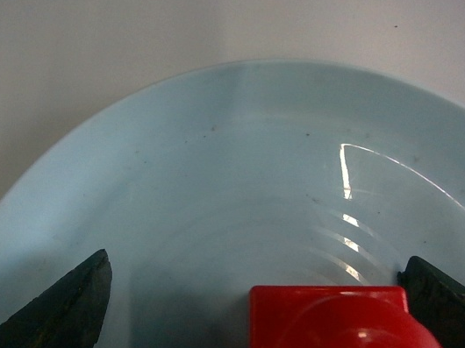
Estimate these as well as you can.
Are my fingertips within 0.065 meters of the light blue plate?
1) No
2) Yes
2
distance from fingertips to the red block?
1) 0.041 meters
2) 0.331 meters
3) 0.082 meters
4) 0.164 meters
1
